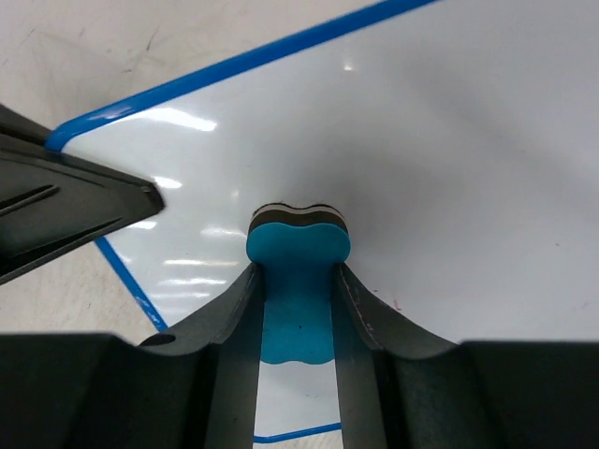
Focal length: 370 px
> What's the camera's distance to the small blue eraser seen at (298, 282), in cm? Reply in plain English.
From the lens, the small blue eraser seen at (298, 282) is about 14.6 cm away.
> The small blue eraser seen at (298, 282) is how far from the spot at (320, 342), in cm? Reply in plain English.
The vector from the spot at (320, 342) to the small blue eraser seen at (298, 282) has a length of 3.4 cm.
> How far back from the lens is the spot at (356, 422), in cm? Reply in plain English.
The z-distance from the camera to the spot at (356, 422) is 7.6 cm.
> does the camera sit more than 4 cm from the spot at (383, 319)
yes
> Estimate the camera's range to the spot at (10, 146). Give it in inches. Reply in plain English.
The spot at (10, 146) appears at a camera distance of 5.0 in.
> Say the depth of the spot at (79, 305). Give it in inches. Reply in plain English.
The camera sees the spot at (79, 305) at a depth of 11.5 in.
